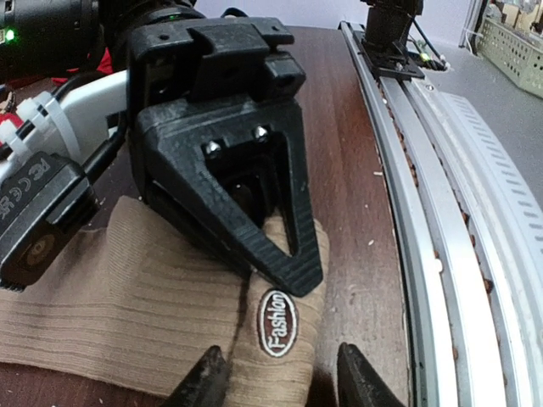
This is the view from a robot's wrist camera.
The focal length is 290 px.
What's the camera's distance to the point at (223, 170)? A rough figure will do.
approx. 11 cm
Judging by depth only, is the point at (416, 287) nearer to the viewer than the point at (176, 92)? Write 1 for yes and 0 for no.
0
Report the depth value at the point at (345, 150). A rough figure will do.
approx. 20 cm
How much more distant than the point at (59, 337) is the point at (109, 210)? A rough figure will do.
approx. 5 cm
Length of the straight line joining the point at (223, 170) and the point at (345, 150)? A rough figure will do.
approx. 12 cm
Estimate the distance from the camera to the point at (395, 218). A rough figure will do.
approx. 16 cm
